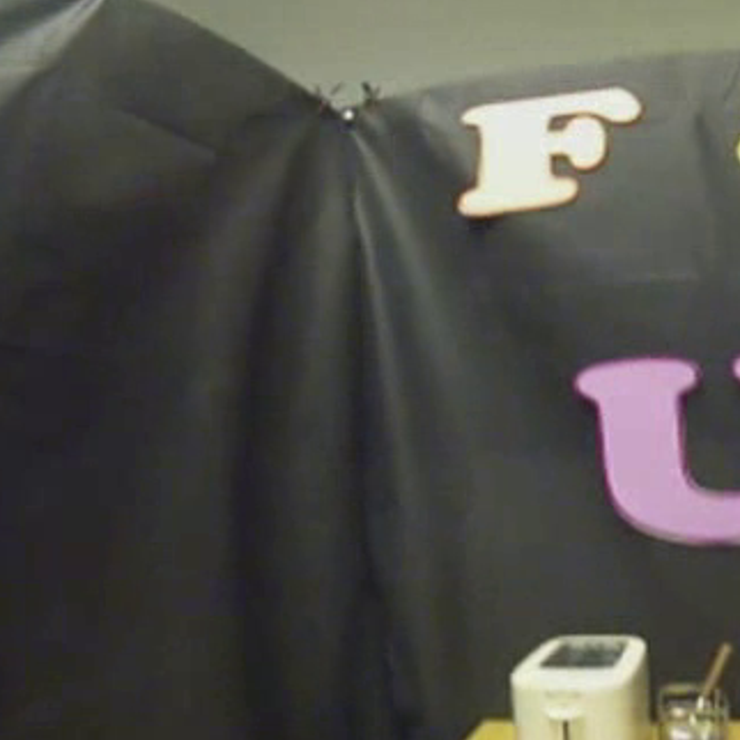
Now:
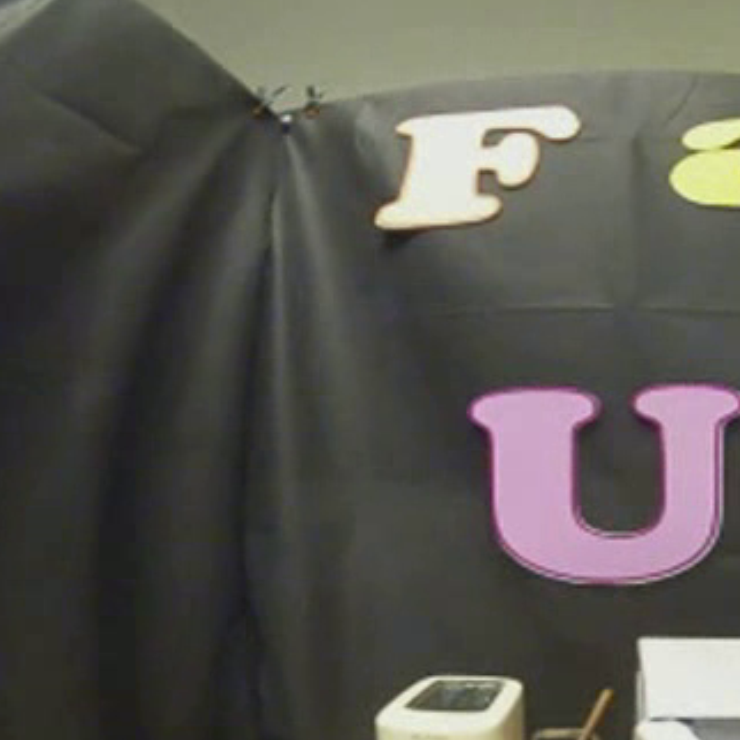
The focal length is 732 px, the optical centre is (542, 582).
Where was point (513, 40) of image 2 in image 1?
[554, 28]
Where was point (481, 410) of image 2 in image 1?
[586, 382]
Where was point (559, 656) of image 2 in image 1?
[680, 613]
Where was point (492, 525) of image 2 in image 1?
[607, 491]
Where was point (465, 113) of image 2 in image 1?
[526, 101]
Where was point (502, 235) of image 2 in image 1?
[583, 216]
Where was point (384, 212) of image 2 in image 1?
[466, 199]
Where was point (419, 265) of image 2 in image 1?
[507, 248]
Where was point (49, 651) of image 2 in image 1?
[186, 634]
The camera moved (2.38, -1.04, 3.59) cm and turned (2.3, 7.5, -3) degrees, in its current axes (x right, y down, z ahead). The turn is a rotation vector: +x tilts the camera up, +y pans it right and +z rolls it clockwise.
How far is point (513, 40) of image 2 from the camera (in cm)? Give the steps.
Same point in image 1: (554, 28)
Lens distortion: too large to triangulate
Depth by eye ≈ 76.1 cm
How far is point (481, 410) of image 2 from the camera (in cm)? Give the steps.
Same point in image 1: (586, 382)
Lens distortion: too large to triangulate
Depth by eye ≈ 81.0 cm
